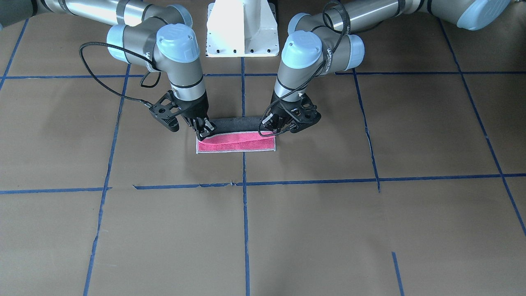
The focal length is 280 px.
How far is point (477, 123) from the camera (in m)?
0.961
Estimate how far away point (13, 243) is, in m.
0.743
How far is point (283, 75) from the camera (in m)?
0.631
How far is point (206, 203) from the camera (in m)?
0.806
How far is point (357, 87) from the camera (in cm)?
99.5
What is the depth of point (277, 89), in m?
0.676
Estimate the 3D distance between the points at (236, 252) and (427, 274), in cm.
51.0
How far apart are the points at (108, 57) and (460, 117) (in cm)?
123.8
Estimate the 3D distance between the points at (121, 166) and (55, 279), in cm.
32.3
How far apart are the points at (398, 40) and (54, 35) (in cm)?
128.0
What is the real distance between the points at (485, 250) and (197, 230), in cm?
79.3
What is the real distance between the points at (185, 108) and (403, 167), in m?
0.669
